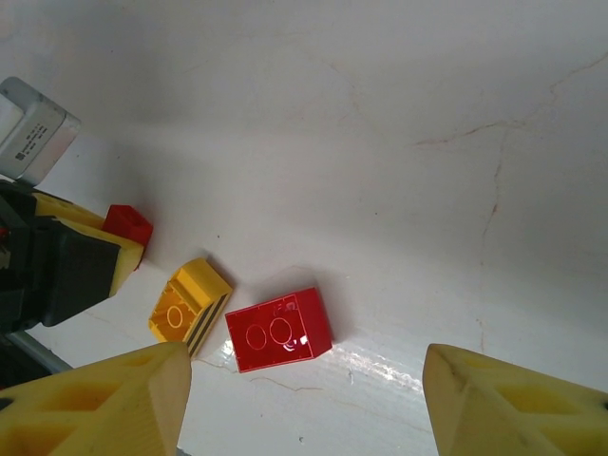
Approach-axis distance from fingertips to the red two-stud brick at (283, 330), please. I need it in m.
0.071
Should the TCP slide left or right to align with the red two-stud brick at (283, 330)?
left
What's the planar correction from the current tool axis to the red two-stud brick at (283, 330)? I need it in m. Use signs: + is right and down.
(-0.011, 0.054)
